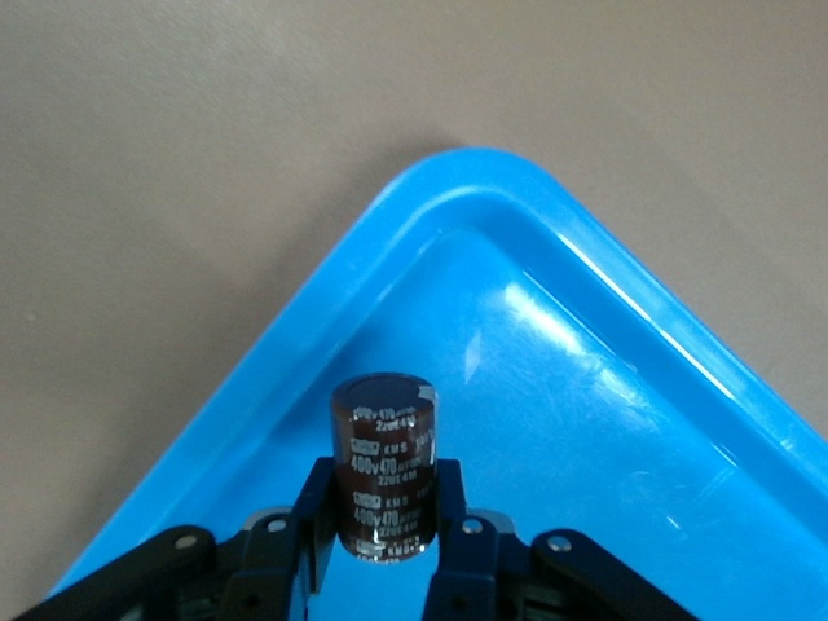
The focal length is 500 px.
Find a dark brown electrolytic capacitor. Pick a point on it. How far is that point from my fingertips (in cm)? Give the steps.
Where the fingertips would meet: at (386, 505), depth ≈ 16.4 cm
Dark brown electrolytic capacitor: at (384, 466), depth ≈ 13.0 cm
Forward = object depth − fingertip depth = 13.0 − 16.4 = -3.4 cm
Right of the fingertips ≈ 0.2 cm
Down from the fingertips ≈ -2.3 cm
Straight-line distance = √(forward² + right² + down²) = √((-3.4)² + 0.2² + (-2.3)²) = 4.1 cm
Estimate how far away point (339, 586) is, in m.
0.203
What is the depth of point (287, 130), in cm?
17.2
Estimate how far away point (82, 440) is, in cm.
18.8
